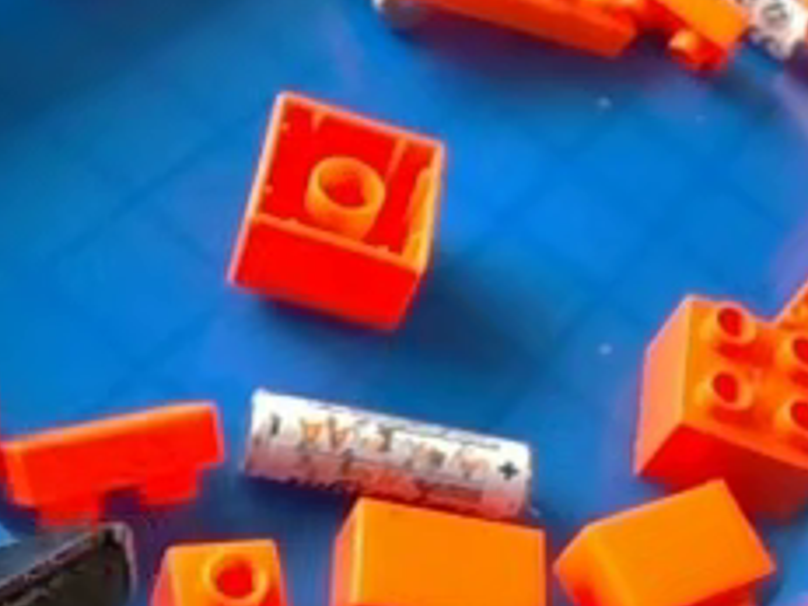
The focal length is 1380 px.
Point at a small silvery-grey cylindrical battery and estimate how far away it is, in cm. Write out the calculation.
Location: (309, 443)
Opposite edges: (250, 431), (531, 488)
Size in the image = √((531 − 250)² + (488 − 431)²) = 287 px
True size ≈ 4.5 cm
Depth = focal length × true size / size in the image = 1380 × 4.5 / 287 = 21.6 cm
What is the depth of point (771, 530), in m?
0.246
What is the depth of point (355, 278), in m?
0.232
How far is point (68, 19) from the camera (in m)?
0.261
